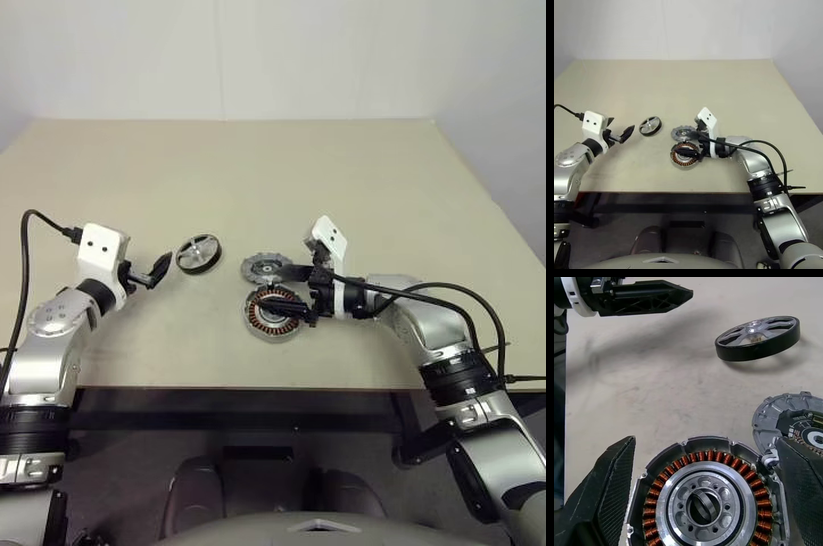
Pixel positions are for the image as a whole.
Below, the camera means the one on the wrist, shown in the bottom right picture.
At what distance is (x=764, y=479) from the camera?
132 mm

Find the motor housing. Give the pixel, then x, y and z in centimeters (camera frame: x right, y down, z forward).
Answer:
(707, 492), at (1.1, 4.8, 13.2)

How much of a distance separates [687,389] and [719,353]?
1.91 inches

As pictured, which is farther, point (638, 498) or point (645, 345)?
point (645, 345)

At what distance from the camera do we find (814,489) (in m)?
0.072

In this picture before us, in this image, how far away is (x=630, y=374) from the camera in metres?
0.257

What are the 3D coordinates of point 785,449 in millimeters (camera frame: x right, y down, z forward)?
(42, 16, 96)

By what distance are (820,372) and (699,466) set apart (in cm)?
13.8

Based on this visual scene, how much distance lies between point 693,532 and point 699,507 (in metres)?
0.013

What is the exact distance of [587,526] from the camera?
0.196 ft

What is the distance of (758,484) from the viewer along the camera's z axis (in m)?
0.128

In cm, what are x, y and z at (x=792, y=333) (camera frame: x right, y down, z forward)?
(9.0, -6.7, 19.2)

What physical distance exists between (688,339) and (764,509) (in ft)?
0.719

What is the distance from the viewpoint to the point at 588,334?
0.362 meters

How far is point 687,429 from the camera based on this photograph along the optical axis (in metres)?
0.186

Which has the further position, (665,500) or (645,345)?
(645,345)

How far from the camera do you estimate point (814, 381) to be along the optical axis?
0.619 ft

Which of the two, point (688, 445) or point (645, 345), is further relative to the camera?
point (645, 345)
